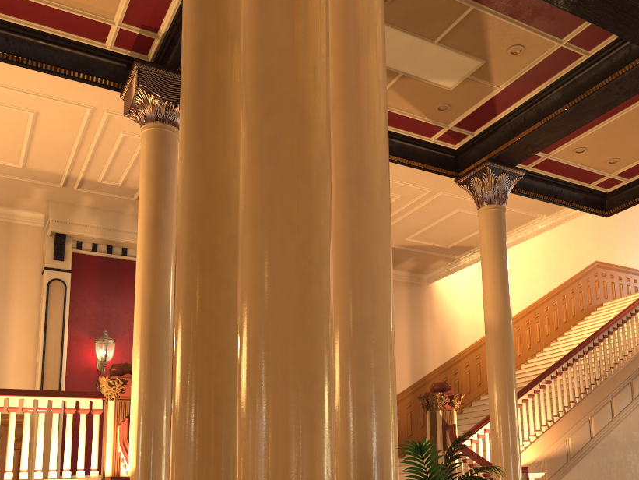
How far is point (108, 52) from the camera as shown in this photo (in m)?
7.23

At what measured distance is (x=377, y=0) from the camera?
418cm

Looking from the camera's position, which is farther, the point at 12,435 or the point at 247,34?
the point at 12,435

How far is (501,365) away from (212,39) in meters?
5.79

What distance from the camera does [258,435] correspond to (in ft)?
7.22

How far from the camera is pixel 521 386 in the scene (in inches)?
517

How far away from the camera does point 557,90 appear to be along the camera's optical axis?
7.74m

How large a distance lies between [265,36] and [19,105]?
21.4 ft

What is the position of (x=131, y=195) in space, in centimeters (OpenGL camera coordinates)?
(-279, 63, -1061)

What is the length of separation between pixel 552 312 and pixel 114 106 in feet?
37.7

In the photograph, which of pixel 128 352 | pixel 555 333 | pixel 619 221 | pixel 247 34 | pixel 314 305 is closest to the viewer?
pixel 314 305

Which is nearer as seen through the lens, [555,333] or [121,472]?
[121,472]

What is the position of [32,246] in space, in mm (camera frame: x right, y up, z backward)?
(-4451, -143, -11042)

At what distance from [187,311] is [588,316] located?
15.2 m

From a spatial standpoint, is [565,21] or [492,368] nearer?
[565,21]

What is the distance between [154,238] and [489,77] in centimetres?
393

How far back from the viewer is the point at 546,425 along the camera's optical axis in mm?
9960

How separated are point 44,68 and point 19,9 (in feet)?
1.77

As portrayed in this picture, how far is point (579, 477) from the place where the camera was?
986 cm

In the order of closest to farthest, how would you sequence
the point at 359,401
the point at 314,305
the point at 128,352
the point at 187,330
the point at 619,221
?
the point at 314,305 < the point at 187,330 < the point at 359,401 < the point at 128,352 < the point at 619,221

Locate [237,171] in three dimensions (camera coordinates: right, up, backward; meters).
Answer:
(-0.39, 0.32, -3.38)

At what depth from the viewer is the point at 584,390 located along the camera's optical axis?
438 inches

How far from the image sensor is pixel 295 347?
229cm
